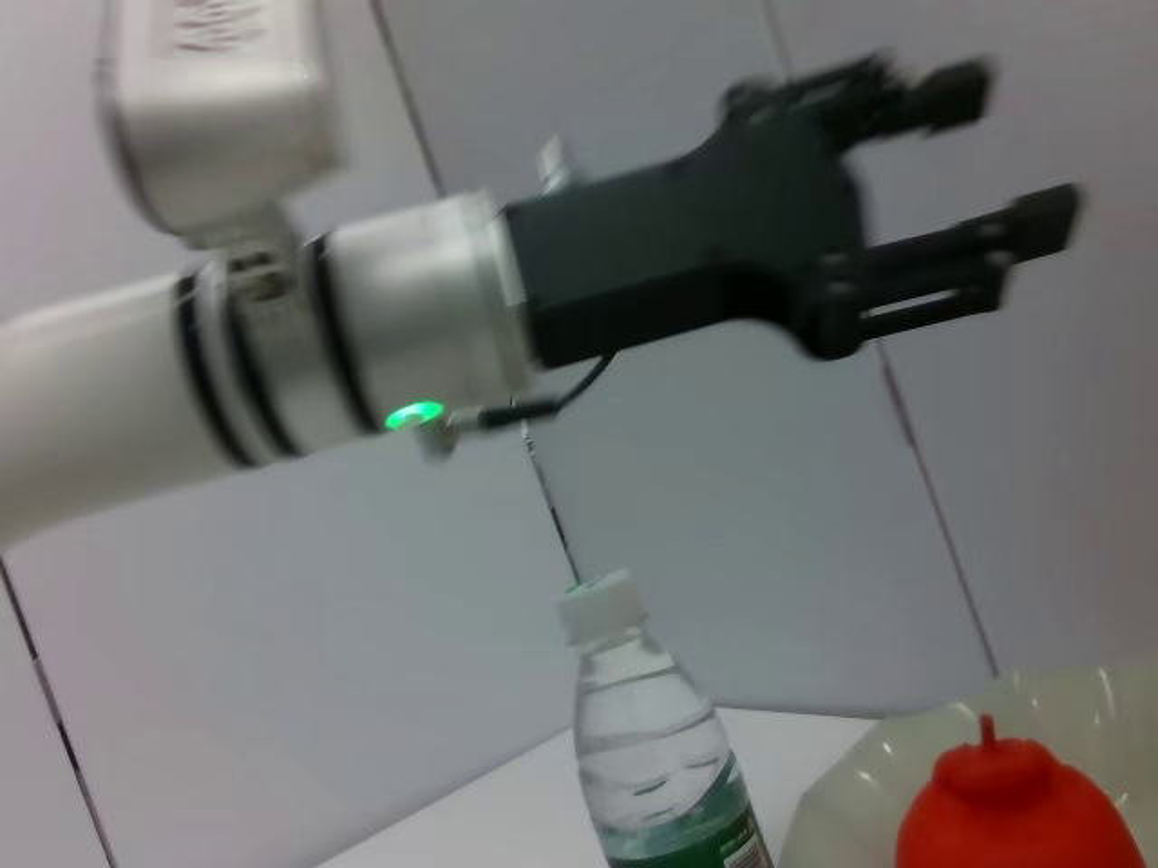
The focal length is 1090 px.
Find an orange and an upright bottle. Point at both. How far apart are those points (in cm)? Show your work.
Orange: pixel (1014, 816), depth ≈ 39.6 cm
Upright bottle: pixel (655, 742), depth ≈ 40.3 cm
Gap across the image ≈ 13.0 cm
Depth gap = 40.3 - 39.6 = 0.7 cm
Distance = √(gap across the image² + depth gap²) = √(13.0² + 0.7²) = 13.0 cm
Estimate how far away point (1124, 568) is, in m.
0.525
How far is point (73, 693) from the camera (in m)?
0.758
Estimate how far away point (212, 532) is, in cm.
81.5
